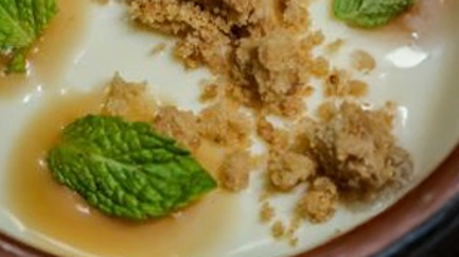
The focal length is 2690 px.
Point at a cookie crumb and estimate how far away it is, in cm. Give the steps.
Location: (358, 150)
Edges: (323, 119), (403, 183)
Size in the image = √((403 − 323)² + (183 − 119)²) = 102 px
Physical size ≈ 1.5 cm
Depth = focal length × physical size ÷ size in the image = 2690 × 1.5 ÷ 102 = 39.6 cm
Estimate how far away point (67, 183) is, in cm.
39.9
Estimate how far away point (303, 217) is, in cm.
40.1
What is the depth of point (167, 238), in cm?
39.9
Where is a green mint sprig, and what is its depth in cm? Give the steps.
Location: (127, 168)
Edges: (51, 149), (211, 189)
Size in the image = √((211 − 51)² + (189 − 149)²) = 165 px
Physical size ≈ 2.4 cm
Depth = focal length × physical size ÷ size in the image = 2690 × 2.4 ÷ 165 = 39.1 cm
